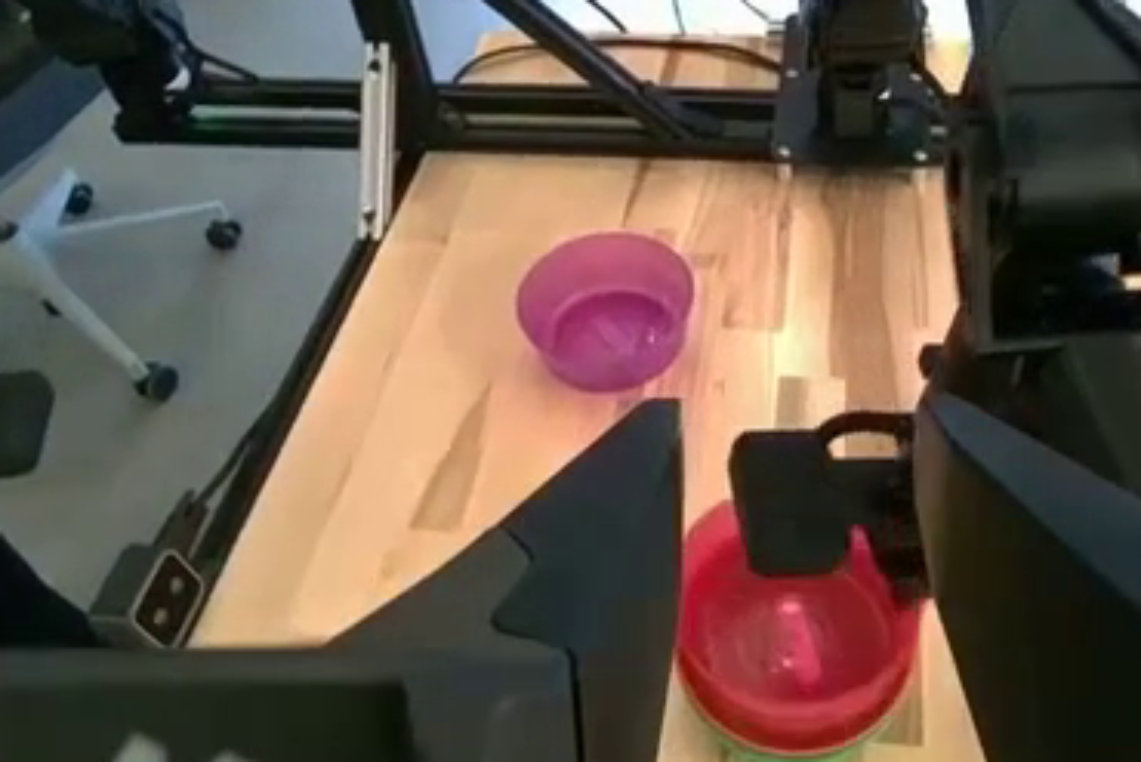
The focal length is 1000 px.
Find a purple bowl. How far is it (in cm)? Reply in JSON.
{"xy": [612, 291], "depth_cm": 72.7}
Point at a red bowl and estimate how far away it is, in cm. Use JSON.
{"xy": [797, 646], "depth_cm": 49.8}
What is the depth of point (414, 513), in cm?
60.7
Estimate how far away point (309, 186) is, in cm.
212.4
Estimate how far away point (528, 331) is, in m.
0.672
